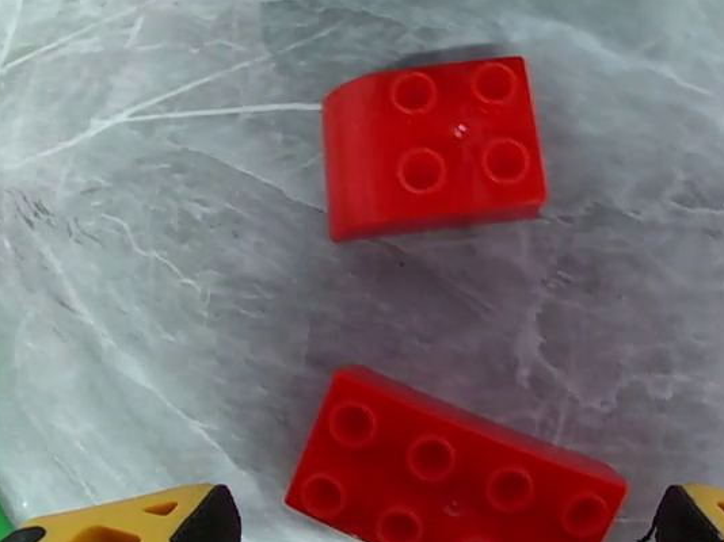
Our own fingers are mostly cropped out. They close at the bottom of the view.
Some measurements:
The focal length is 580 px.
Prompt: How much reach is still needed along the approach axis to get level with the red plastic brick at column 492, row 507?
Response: 8 mm

